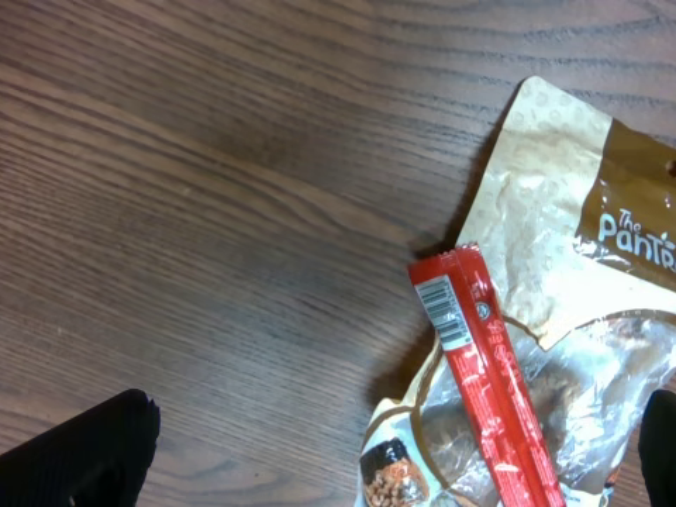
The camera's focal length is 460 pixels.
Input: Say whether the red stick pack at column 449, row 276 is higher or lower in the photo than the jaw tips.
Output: In the photo, the red stick pack at column 449, row 276 appears higher than the jaw tips.
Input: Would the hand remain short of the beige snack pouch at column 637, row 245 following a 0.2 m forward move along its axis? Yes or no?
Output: no
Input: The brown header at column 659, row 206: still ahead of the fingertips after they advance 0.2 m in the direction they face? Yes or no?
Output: no
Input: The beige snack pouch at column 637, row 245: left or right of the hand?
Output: I'd say right.
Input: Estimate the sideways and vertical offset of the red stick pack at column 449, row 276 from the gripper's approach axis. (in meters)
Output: The gripper should go 0.027 m right and 0.025 m down.
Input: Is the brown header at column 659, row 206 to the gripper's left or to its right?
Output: It's right for the brown header at column 659, row 206.
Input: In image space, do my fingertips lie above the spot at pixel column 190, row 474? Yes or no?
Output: Yes.
